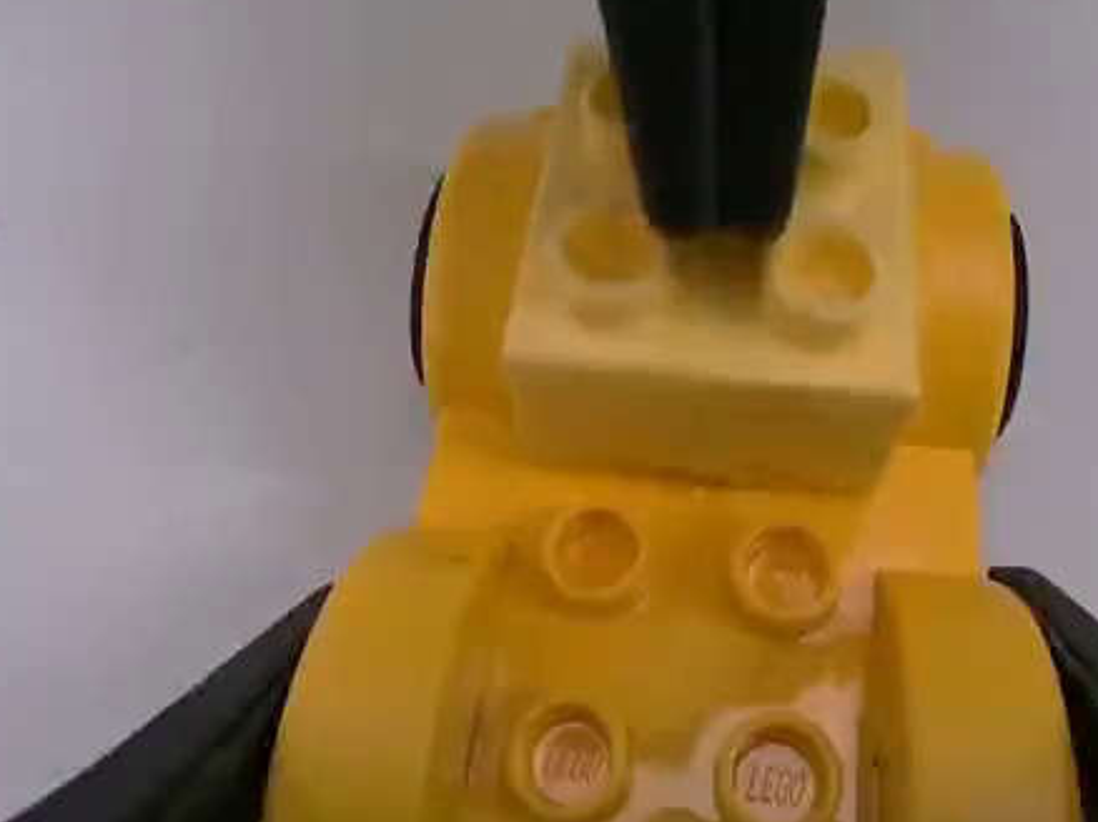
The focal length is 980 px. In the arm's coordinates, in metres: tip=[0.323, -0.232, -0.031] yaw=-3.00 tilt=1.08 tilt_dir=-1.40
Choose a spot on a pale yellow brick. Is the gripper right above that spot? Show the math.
Pale yellow brick: pixel (713, 404)
Spot straight below the gripper: (675, 630)
Gap right in the image ≈ 0.005 m
Gap up in the image ≈ 0.009 m
Image right, in the arm's axes = (cos(yaw), sin(yaw)) = (cos(-3.00), sin(-3.00)) = (-0.990, -0.141)
Image up, in the arm's axes = (-sin(yaw), cos(yaw)) = (0.141, -0.990)
Move = gap right * image right + gap up * image up = 0.005 * (-0.990, -0.141) + 0.009 * (0.141, -0.990) = (-0.004, -0.010) m
New position = tip + move = (0.323, -0.232) + (-0.004, -0.010) = (0.319, -0.242) m
Distance to move = sqrt((-0.004)^2 + (-0.010)^2) = 0.011 m
Lined up (within 0.02 m)? 0.011 < 0.02, so yes
